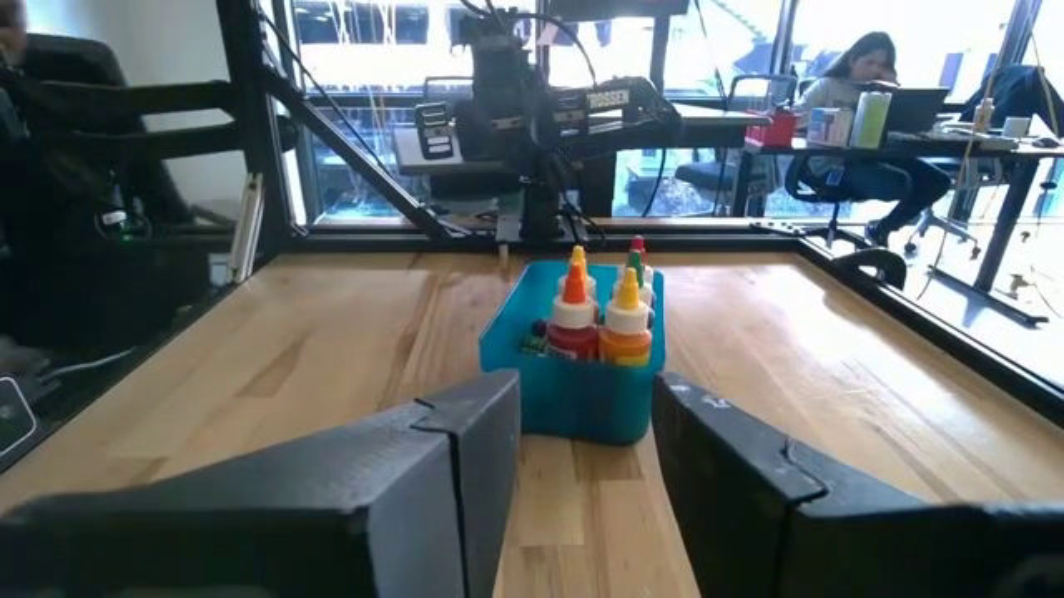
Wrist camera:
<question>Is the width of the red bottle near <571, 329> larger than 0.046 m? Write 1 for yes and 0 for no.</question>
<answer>0</answer>
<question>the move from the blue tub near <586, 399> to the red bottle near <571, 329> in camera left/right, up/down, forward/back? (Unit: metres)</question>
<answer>left by 0.010 m; up by 0.046 m; back by 0.004 m</answer>
